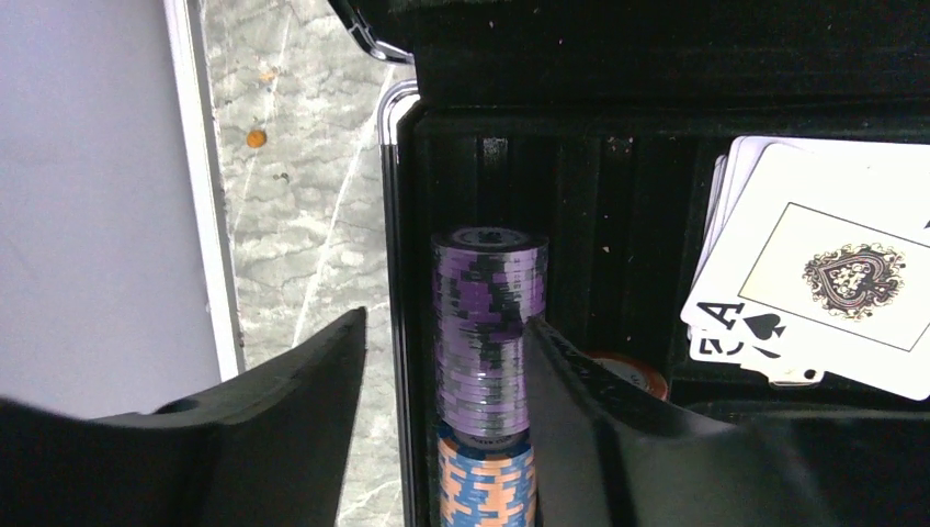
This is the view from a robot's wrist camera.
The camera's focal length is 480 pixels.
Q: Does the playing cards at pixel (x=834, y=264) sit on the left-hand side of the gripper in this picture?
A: no
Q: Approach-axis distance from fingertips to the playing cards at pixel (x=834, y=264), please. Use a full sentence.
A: The approach-axis offset between the TCP and the playing cards at pixel (x=834, y=264) is 1.5 centimeters.
